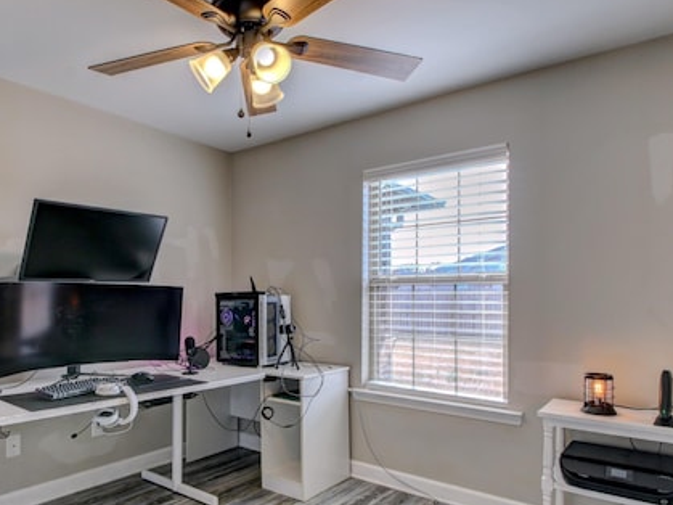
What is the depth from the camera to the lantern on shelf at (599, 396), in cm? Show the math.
Opposite edges: (599, 372), (599, 415)
Real span across the view ≈ 19.6 cm
Span in pixels = 415 - 372 = 43 px
Focal length ≈ 500 px
Depth = focal length × real span / span in pixels = 500 × 19.6 / 43 = 227.9 cm
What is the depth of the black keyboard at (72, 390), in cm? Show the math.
Opposite edges: (38, 392), (100, 381)
Real span across the view ≈ 31.1 cm
Span in pixels = √((100 - 38)² + (392 - 381)²) = 63 px
Depth = focal length × real span / span in pixels = 500 × 31.1 / 63 = 246.8 cm
